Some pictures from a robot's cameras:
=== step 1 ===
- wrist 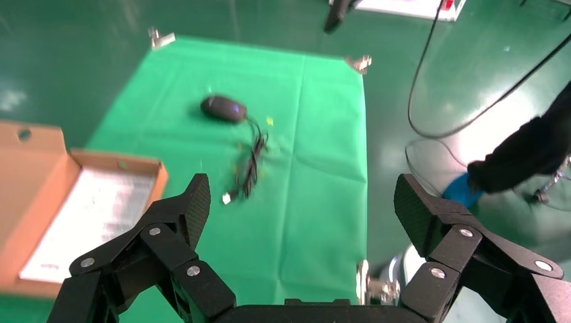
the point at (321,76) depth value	73.3 centimeters
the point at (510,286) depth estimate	9.3 centimeters
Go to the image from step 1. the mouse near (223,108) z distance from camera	60.0 centimeters
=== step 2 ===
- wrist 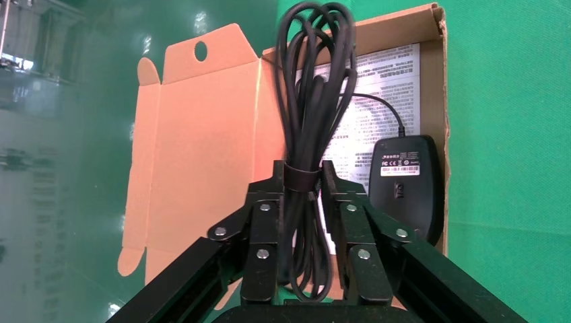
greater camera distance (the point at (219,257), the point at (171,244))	the point at (171,244)
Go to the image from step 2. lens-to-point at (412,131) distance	25.1 centimeters
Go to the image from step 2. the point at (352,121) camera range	28.3 centimeters
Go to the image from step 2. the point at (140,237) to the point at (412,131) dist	37.5 centimeters
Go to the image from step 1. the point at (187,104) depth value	64.6 centimeters
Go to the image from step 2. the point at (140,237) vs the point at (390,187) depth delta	18.5 centimeters
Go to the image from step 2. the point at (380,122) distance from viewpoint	26.7 centimeters
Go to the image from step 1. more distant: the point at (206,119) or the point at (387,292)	the point at (206,119)
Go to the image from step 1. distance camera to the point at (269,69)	73.1 centimeters
